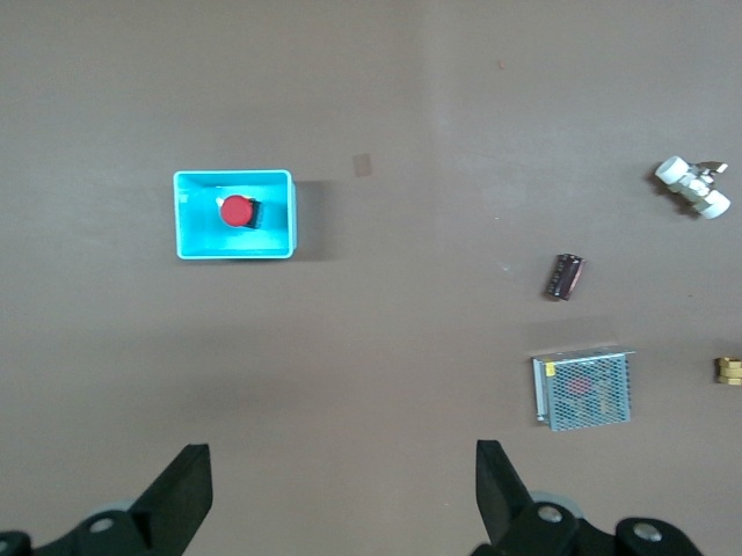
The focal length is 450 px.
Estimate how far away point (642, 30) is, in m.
0.60
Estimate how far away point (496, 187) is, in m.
0.62
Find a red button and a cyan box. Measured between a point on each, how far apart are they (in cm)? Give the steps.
Red button: pixel (237, 211), depth ~ 54.5 cm
Cyan box: pixel (184, 218), depth ~ 56.8 cm
Difference across the image ~ 7.4 cm
Depth difference = 56.8 - 54.5 = 2.3 cm
Distance = sqrt(difference across the image**2 + depth difference**2) = sqrt(7.4**2 + 2.3**2) = 7.7 cm
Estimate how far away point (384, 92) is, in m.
0.61
